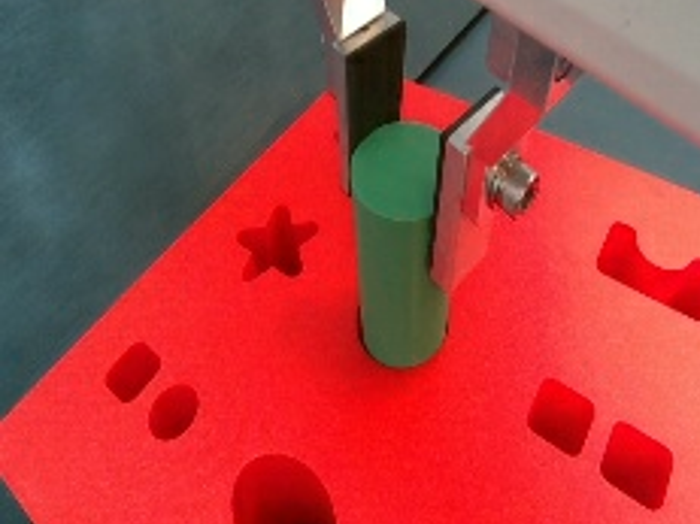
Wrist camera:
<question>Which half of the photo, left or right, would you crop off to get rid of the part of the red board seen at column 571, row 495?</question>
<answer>right</answer>
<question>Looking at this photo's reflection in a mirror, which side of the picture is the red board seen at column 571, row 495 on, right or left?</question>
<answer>left</answer>
